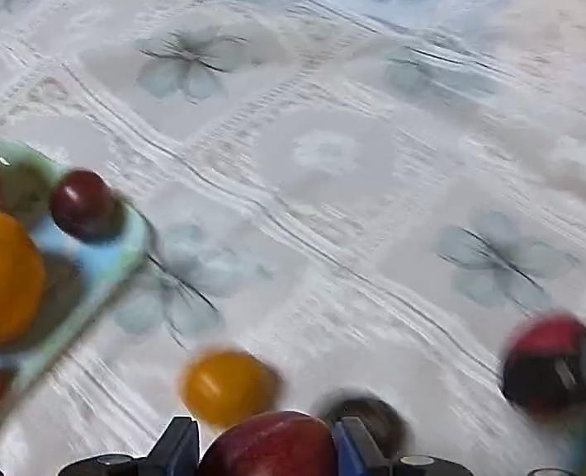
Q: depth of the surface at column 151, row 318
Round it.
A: 30cm
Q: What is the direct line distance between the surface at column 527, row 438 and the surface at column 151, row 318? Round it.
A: 19cm
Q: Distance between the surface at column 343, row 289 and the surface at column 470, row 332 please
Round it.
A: 7cm
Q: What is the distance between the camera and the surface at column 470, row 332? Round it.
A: 30cm
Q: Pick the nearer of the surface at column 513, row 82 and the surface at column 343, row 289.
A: the surface at column 343, row 289
